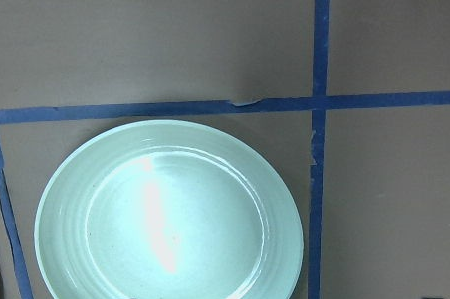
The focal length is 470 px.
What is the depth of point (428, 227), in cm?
36.9
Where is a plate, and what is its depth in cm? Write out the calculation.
Location: (166, 216)
Edges: (46, 186), (292, 290)
Apparent span = sqrt((292 - 46)**2 + (290 - 186)**2) = 267 px
Physical span ~ 19.6 cm
Distance = focal length * physical span / apparent span = 470 * 19.6 / 267 = 34.5 cm
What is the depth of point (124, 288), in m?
0.376
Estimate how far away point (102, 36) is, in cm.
31.3
